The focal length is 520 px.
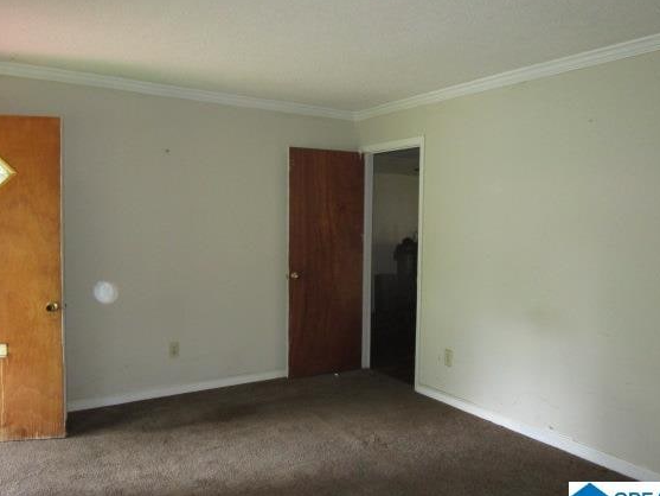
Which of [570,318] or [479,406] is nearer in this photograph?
[570,318]

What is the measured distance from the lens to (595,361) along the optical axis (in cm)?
297

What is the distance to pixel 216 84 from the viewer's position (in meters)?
3.79

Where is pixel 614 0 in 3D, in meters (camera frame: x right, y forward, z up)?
(1.24, 2.26, 1.08)

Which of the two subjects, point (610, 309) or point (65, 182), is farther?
point (65, 182)

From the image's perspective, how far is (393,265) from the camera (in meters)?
7.16

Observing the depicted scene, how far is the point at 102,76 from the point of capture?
142 inches

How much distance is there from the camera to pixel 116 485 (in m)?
2.67

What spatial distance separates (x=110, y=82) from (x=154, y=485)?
266 centimetres

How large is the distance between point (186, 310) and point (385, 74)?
2.30 metres

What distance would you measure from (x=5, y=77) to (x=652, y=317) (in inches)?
163

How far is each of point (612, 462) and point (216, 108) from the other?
359 cm

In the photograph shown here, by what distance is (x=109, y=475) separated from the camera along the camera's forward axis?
277 cm

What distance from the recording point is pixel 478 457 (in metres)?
3.04

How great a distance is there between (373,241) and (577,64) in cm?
417

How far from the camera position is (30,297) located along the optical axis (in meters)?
3.16

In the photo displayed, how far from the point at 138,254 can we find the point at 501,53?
2818 millimetres

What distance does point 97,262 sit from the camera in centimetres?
370

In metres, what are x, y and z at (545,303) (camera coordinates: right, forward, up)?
(1.35, 3.23, -0.35)

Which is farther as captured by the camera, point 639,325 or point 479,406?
point 479,406

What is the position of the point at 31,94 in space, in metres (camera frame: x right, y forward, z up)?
(-1.99, 3.46, 1.02)
